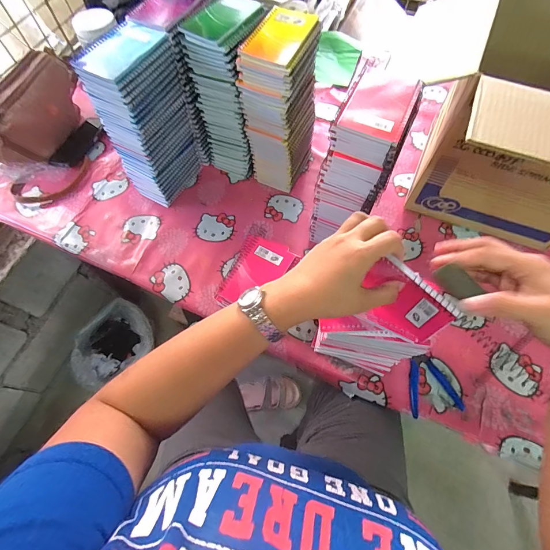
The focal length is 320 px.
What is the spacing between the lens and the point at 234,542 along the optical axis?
0.702 ft

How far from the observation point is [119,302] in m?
1.19

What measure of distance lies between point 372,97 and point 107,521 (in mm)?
528

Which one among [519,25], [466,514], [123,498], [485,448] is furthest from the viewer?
[466,514]

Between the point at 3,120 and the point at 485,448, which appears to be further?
the point at 3,120

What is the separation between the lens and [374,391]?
1.794ft

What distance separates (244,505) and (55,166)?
2.698ft

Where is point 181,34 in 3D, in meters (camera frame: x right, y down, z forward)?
(-0.154, -0.395, 0.533)

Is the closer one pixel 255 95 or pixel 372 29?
pixel 255 95

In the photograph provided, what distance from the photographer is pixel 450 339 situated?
576mm

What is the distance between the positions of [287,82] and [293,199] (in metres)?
0.26

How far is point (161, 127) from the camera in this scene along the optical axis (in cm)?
59.1

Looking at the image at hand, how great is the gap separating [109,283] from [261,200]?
817 mm

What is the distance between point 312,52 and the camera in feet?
1.75

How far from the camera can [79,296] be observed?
113.2 cm

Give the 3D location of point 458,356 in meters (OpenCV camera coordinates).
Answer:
(0.321, 0.143, 0.566)

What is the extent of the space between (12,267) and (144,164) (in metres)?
0.58

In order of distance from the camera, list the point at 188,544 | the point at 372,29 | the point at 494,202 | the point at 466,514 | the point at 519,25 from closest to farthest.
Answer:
the point at 188,544
the point at 494,202
the point at 519,25
the point at 466,514
the point at 372,29

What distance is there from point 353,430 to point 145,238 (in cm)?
54.6

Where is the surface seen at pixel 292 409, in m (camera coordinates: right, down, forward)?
(0.061, 0.485, 1.167)

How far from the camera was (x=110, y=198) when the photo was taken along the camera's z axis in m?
0.73

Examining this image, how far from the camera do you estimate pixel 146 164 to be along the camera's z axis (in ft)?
2.00

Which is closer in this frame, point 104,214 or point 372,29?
point 104,214
